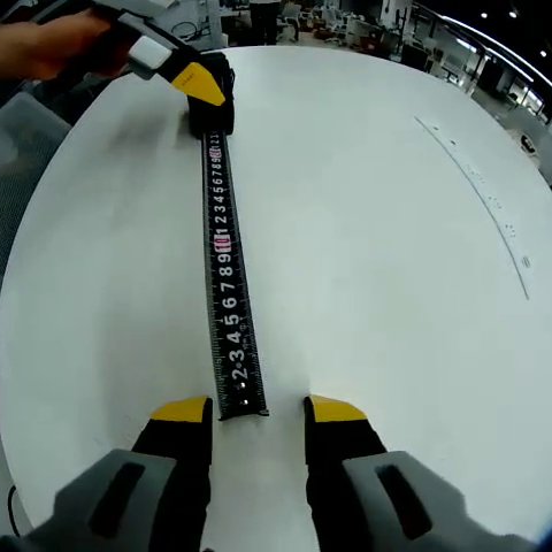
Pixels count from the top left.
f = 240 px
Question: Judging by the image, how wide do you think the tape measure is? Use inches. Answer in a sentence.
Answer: To grasp the tape measure, the gripper must open about 0.9 inches.

